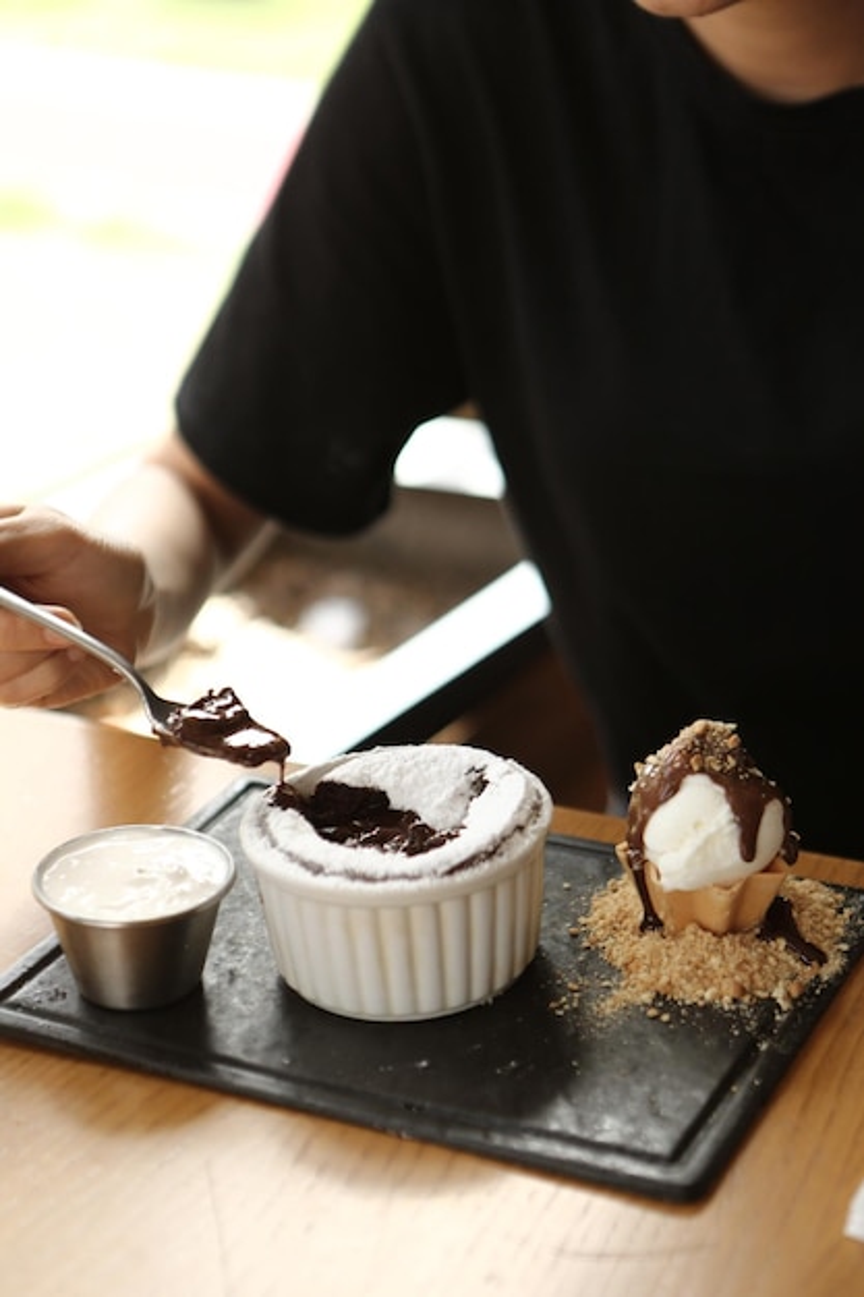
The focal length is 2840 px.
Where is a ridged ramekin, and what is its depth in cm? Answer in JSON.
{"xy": [402, 914], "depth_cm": 87.6}
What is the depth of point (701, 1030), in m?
0.869
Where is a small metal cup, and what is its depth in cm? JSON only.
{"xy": [127, 939], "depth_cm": 87.6}
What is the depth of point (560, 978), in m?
0.901
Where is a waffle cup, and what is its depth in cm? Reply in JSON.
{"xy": [713, 900], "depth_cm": 89.9}
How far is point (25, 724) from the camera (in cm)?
110.3
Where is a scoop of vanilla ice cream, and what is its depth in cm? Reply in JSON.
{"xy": [707, 838], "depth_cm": 89.4}
